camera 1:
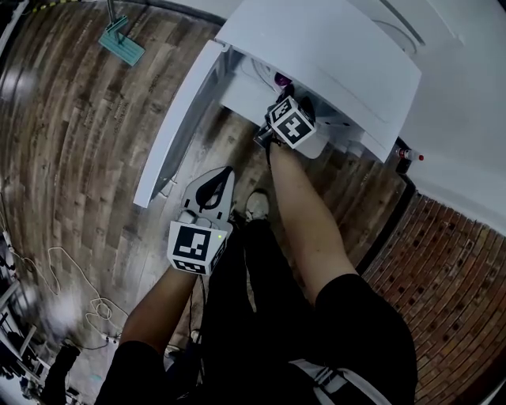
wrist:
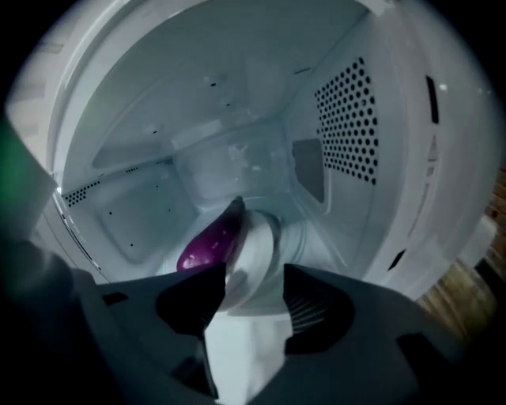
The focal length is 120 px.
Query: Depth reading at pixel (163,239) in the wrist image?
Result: Around 19.5 centimetres.
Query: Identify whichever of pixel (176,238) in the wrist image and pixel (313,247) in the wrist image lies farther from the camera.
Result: Pixel (176,238) in the wrist image is further away.
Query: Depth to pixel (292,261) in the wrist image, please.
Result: Estimated at 12.7 centimetres.
